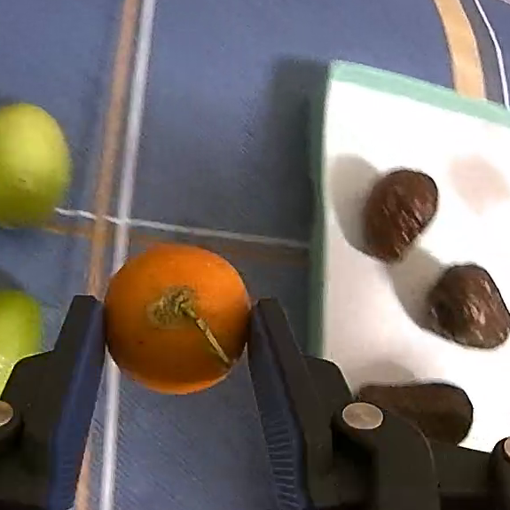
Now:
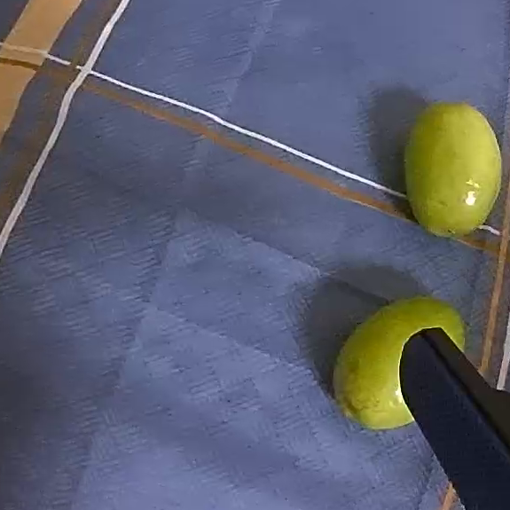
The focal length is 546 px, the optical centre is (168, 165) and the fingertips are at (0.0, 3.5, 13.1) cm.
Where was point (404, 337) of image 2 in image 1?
out of view
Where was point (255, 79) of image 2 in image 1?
out of view
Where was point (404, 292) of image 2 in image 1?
out of view
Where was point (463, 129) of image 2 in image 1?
[9, 127]
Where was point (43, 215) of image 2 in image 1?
out of view
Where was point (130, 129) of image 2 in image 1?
out of view
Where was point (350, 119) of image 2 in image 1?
out of view
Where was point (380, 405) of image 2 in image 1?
out of view
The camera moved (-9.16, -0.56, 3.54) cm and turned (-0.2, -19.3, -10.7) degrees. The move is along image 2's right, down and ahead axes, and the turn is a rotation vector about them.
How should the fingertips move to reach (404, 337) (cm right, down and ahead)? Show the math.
Same point in image 1: out of view, so can't triangulate
Estimated depth: about 15.2 cm
Right of the camera: about 7.3 cm
Down from the camera: about 5.3 cm
From the fingertips = (right, down, depth) - fingertips = (7.3, 5.3, 15.2) - (0.0, 3.5, 13.1) = (7.3, 1.8, 2.1) cm
Between the fingers? no
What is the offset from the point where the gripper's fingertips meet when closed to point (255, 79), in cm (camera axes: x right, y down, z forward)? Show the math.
Same point in image 1: out of view, so can't triangulate
Estimated depth: about 22.5 cm
Right of the camera = (x - centre x) * depth / focal length = (255 - 168) * 22.5 / 546 = 3.6 cm
Down from the camera = (y - centre y) * depth / focal length = (79 - 165) * 22.5 / 546 = -3.5 cm
From the fingertips = (right, down, depth) - fingertips = (3.6, -3.5, 22.5) - (0.0, 3.5, 13.1) = (3.6, -7.0, 9.4) cm
Between the fingers? no
